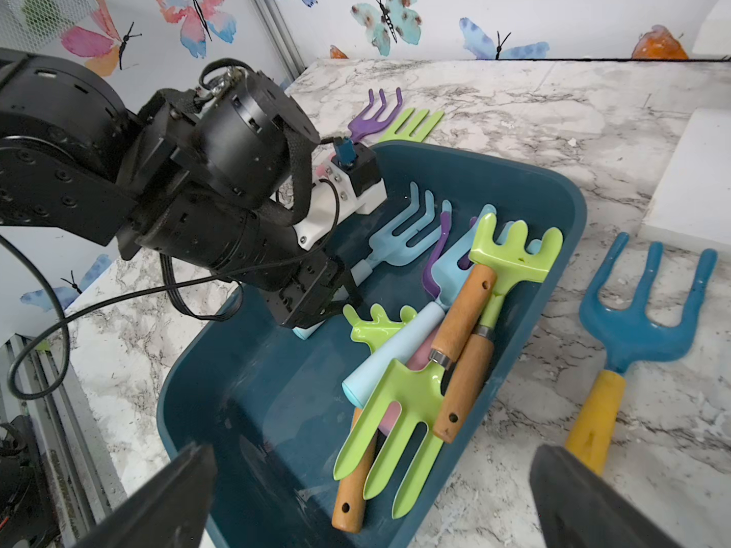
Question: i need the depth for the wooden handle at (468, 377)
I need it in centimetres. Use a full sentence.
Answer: Seen from the camera, the wooden handle at (468, 377) lies at a depth of 25.8 cm.

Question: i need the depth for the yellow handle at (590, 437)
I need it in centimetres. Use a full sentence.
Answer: Seen from the camera, the yellow handle at (590, 437) lies at a depth of 22.2 cm.

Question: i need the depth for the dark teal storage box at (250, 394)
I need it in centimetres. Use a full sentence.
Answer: Seen from the camera, the dark teal storage box lies at a depth of 35.2 cm.

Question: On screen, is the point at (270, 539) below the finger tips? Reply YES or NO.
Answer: YES.

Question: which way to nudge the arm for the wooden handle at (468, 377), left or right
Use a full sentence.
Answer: For alignment with the wooden handle at (468, 377), the direction of travel is right.

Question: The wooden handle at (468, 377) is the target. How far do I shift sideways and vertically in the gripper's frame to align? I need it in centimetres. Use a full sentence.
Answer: To center the wooden handle at (468, 377) on the tool axis, the gripper moves 7.8 cm right and 9.2 cm down.

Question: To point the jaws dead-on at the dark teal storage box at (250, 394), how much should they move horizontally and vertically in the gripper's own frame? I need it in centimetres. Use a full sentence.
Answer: Aligning the claw with the dark teal storage box at (250, 394) in the gripper's own frame takes 11.8 cm left and 17.2 cm down.

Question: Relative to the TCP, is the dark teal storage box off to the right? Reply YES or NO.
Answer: NO.

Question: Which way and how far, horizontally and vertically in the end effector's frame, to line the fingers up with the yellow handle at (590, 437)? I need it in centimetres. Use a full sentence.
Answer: Aligning the claw with the yellow handle at (590, 437) in the end effector's frame takes 14.6 cm right and 9.9 cm down.

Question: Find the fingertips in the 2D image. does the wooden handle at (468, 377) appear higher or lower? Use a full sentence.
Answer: In the 2D image, the wooden handle at (468, 377) appears higher than the fingertips.

